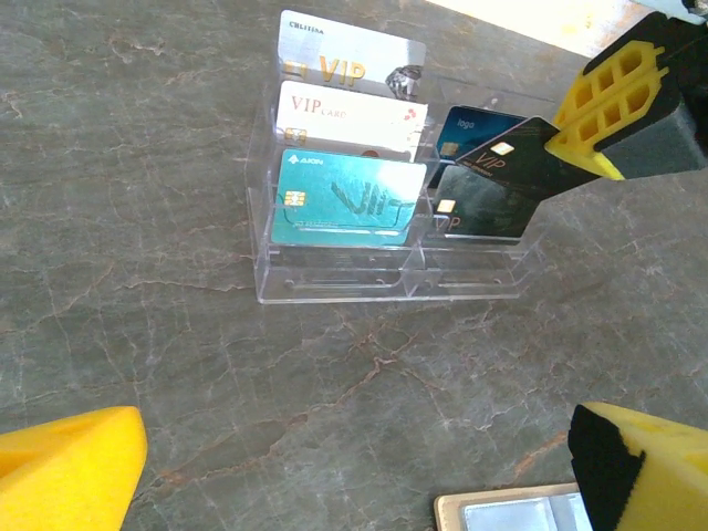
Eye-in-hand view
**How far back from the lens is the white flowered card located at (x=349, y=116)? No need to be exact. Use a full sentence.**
In this image, the depth of the white flowered card located at (x=349, y=116) is roughly 0.24m.

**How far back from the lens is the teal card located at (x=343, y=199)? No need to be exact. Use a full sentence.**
In this image, the depth of the teal card located at (x=343, y=199) is roughly 0.25m.

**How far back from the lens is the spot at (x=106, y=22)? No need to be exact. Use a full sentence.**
In this image, the depth of the spot at (x=106, y=22) is roughly 0.33m.

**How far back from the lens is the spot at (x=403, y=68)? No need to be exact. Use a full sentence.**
In this image, the depth of the spot at (x=403, y=68) is roughly 0.25m.

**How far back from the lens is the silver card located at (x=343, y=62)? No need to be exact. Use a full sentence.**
In this image, the depth of the silver card located at (x=343, y=62) is roughly 0.23m.

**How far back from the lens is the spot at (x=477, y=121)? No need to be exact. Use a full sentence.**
In this image, the depth of the spot at (x=477, y=121) is roughly 0.26m.

